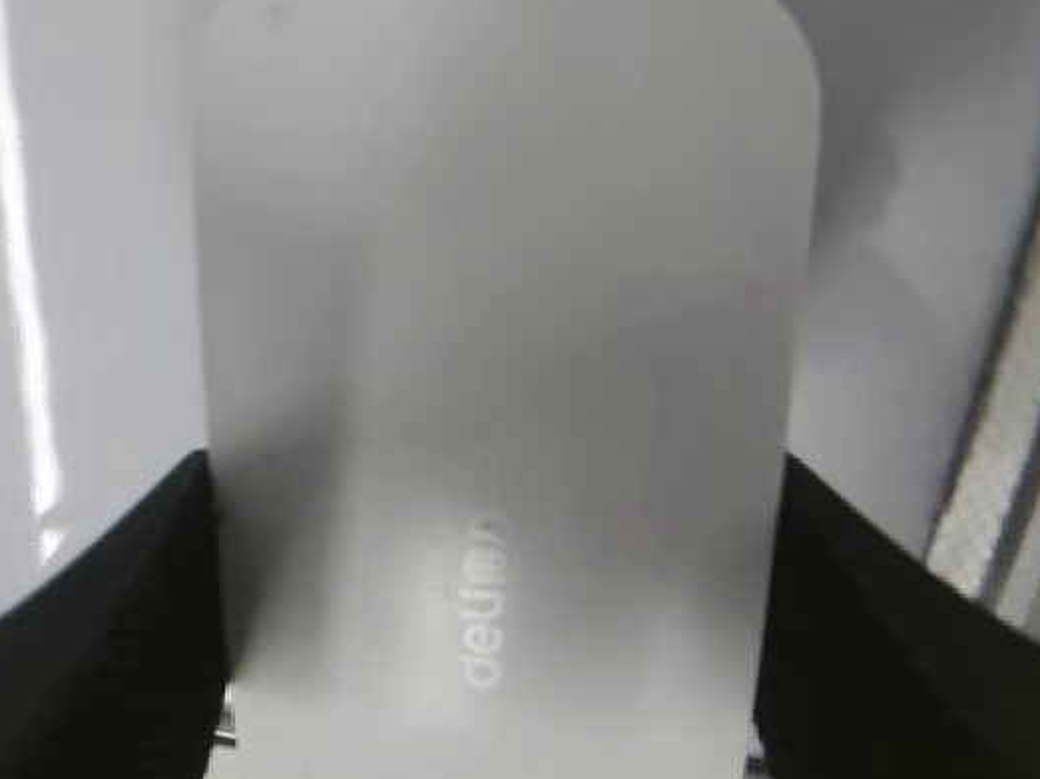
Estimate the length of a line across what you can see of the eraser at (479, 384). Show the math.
Actual size ≈ 6.0 cm
Edge pixels: (208, 384), (787, 384)
Size in pixels = 787 - 208 = 579 px
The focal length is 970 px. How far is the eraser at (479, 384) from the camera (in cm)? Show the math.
Distance = focal length · actual size / size in pixels = 970 · 6.0 / 579 = 10.1 cm
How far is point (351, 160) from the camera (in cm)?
9.6
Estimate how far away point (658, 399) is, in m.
0.10
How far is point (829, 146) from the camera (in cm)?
14.7
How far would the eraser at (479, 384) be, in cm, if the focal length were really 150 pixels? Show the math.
Distance = focal length · actual size / size in pixels = 150 · 6.0 / 579 = 1.6 cm
